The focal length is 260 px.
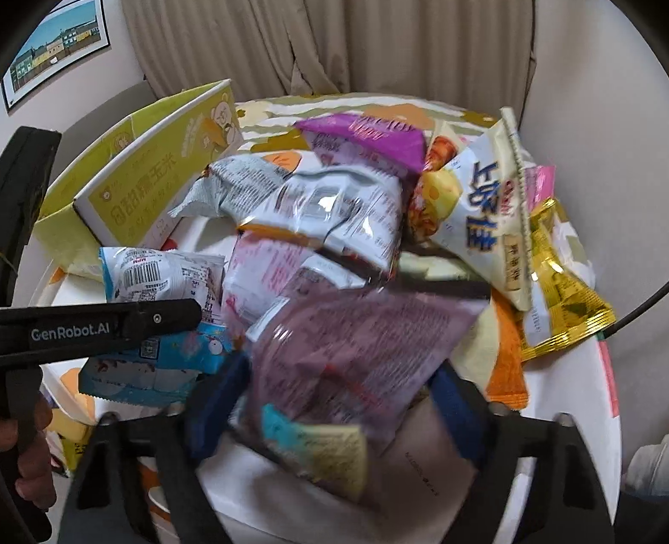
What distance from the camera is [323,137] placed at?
217mm

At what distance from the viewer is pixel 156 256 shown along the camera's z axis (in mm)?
125

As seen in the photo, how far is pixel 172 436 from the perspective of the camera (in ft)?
0.169

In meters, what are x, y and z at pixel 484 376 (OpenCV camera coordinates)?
(0.083, 0.057, 0.118)

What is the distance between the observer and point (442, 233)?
0.145m

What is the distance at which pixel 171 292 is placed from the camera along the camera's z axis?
0.122m

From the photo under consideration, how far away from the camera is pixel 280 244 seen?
0.166m

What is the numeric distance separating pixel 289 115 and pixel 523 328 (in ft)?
3.614

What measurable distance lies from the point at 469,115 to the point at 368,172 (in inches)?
42.01

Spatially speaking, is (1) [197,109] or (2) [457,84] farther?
(2) [457,84]

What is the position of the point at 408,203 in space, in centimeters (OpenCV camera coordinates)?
(5.2, -4.8, 17.3)

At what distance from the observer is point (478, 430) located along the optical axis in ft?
0.195

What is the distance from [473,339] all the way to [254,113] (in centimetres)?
117.1

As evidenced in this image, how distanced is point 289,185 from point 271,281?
0.080 meters

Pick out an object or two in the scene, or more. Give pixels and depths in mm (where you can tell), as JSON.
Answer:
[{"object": "blurred purple snack bag", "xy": [355, 348]}, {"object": "cream bag", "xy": [491, 216], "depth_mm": 120}, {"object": "black cable", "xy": [642, 305]}, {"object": "gold bag", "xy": [559, 284]}]

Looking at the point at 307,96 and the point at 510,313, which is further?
the point at 307,96

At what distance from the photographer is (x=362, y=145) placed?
0.197 meters

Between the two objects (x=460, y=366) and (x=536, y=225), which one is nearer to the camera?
(x=460, y=366)
